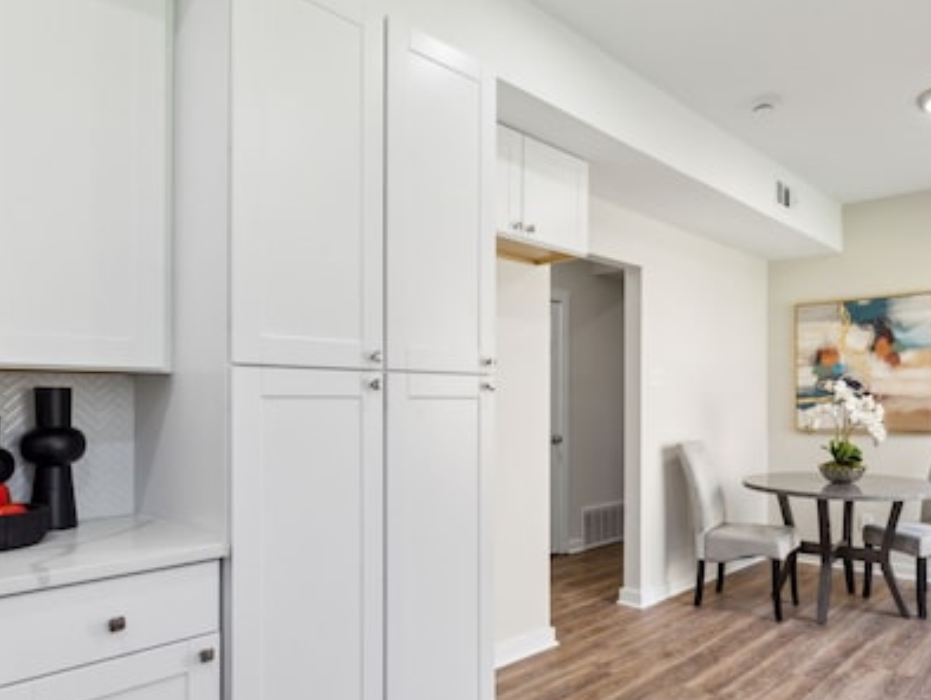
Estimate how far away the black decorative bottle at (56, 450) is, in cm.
188.1
